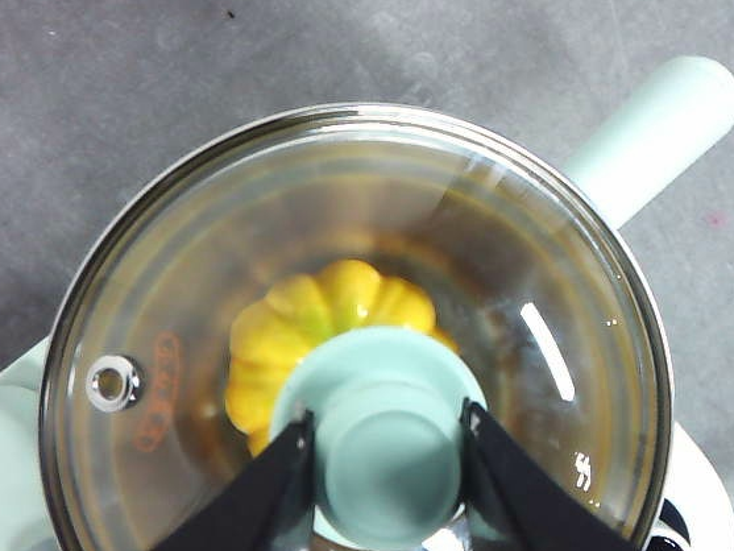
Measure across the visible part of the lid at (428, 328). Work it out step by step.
Real span ≈ 15.8 cm
Edge pixels: (47, 360), (654, 310)
Apparent span = √((654 − 47)² + (360 − 310)²) = 609 px
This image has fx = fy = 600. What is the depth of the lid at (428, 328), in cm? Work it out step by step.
Depth = focal length × real span / apparent span = 600 × 15.8 / 609 = 15.6 cm
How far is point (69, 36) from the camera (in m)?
0.29
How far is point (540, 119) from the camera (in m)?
0.31
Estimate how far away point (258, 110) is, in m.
0.30
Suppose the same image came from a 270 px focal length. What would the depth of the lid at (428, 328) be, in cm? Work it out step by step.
Depth = focal length × real span / apparent span = 270 × 15.8 / 609 = 7.0 cm
